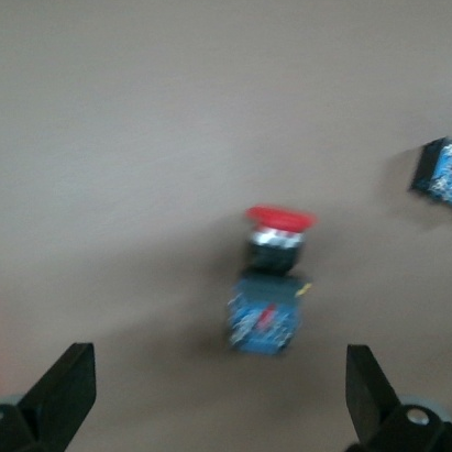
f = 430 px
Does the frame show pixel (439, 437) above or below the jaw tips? Below
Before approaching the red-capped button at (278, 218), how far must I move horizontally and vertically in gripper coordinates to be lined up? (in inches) Right by 1.1 inches, up by 1.6 inches
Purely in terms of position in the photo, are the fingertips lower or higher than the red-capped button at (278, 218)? Lower
